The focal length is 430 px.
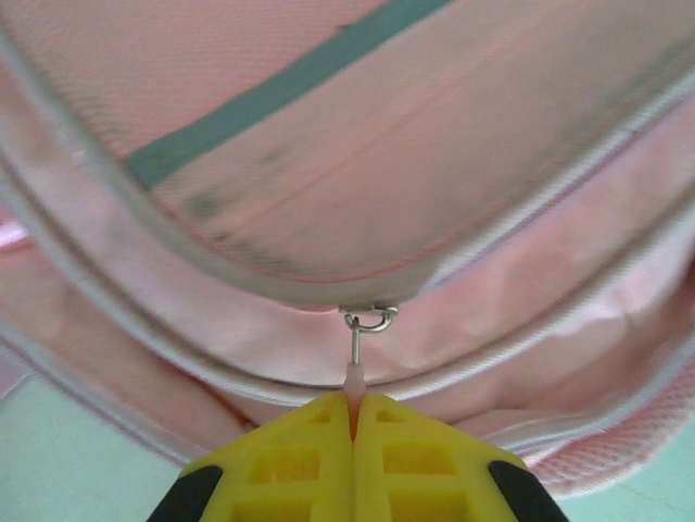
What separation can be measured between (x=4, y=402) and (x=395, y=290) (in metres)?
0.161

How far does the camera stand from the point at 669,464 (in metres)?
0.237

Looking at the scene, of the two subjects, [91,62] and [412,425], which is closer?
[412,425]

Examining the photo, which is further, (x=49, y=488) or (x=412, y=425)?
(x=49, y=488)

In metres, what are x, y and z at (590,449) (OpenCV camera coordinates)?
(0.077, 0.060, 0.134)

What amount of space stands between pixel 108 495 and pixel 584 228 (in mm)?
197

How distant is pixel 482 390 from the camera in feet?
0.451

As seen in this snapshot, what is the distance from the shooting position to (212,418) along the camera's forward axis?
0.452 ft

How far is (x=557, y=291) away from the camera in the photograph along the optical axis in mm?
126

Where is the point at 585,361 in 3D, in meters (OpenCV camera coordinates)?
(0.080, 0.034, 0.142)

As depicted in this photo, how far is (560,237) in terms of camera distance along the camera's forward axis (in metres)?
0.125

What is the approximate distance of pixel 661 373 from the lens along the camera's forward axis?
5.28 inches

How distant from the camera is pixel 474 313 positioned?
0.410 feet

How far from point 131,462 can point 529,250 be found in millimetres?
169

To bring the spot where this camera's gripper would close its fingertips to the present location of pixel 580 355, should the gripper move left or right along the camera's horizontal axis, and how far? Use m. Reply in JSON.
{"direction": "right", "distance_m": 0.076}

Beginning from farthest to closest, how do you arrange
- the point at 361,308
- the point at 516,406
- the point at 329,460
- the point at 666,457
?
the point at 666,457 → the point at 516,406 → the point at 361,308 → the point at 329,460

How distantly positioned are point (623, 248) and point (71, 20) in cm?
17.7

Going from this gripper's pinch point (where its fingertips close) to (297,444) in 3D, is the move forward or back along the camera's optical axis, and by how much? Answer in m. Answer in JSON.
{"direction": "back", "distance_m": 0.023}

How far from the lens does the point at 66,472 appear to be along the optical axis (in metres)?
0.163

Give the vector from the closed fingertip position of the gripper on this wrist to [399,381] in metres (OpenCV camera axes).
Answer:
(0.013, 0.000, 0.031)

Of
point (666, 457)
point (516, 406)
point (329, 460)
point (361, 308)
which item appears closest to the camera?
point (329, 460)

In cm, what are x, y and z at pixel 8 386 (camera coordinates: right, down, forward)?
(-13.1, 4.8, 16.2)

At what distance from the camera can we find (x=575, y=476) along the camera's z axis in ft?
0.435

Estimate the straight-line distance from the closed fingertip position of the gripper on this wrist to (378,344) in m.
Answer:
0.032

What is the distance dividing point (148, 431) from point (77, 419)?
59mm

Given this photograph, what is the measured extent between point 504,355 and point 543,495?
7.1 cm

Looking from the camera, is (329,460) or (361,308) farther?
(361,308)
